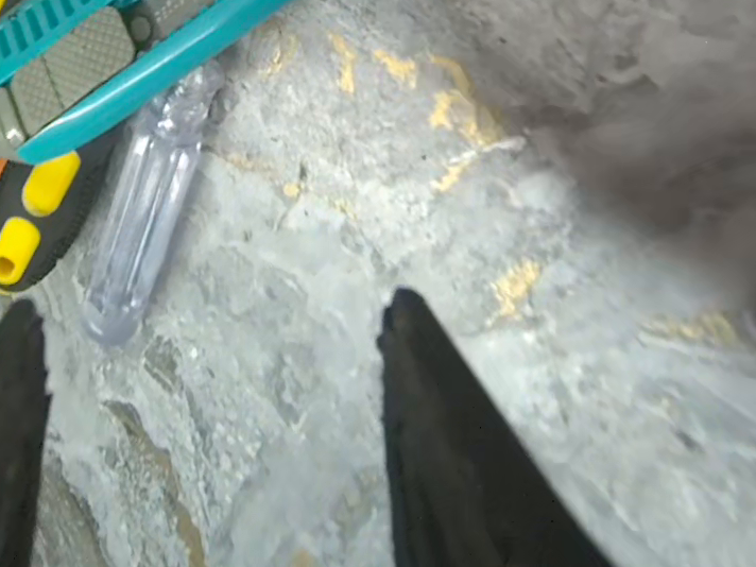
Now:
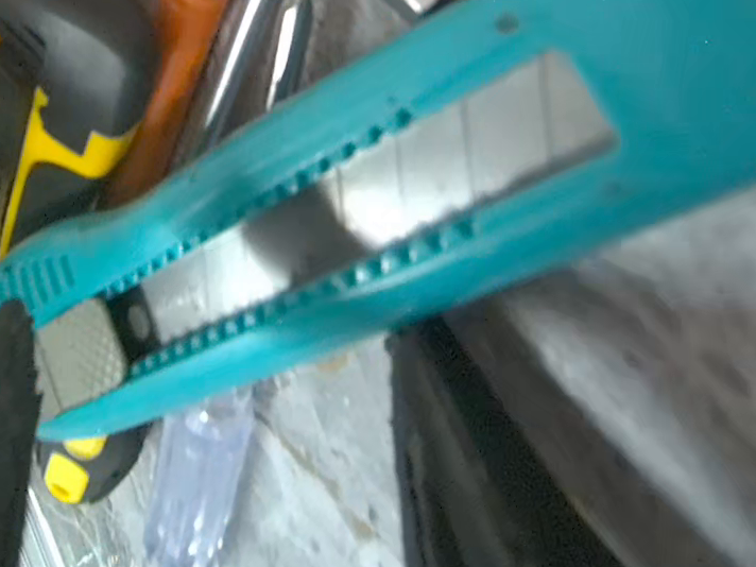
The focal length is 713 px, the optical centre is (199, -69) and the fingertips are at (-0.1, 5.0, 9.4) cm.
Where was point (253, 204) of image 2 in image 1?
out of view
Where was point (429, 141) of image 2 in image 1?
out of view
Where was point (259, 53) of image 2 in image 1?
out of view
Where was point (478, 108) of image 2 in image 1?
out of view
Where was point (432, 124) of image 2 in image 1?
out of view
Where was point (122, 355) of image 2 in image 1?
[132, 43]
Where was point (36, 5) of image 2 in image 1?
out of view
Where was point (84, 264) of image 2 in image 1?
out of view
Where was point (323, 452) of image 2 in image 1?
[264, 145]
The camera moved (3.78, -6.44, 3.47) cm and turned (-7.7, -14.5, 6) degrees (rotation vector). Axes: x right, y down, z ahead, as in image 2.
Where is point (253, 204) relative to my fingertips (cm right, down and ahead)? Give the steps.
Match in image 1: out of view, so can't triangulate
Depth ≈ 9.7 cm
Right of the camera ≈ 0.7 cm
Down from the camera ≈ 3.5 cm
From the fingertips = (right, down, depth) − fingertips = (0.7, 3.5, 9.7) − (-0.1, 5.0, 9.4) = (0.8, -1.5, 0.3) cm
If I closed now, would that point be between the fingertips? maybe
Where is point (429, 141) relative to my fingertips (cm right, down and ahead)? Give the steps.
Match in image 1: out of view, so can't triangulate
Depth ≈ 8.0 cm
Right of the camera ≈ 2.6 cm
Down from the camera ≈ 2.2 cm
From the fingertips = (right, down, depth) − fingertips = (2.6, 2.2, 8.0) − (-0.1, 5.0, 9.4) = (2.7, -2.8, -1.4) cm
If I closed now, would that point be between the fingertips? no
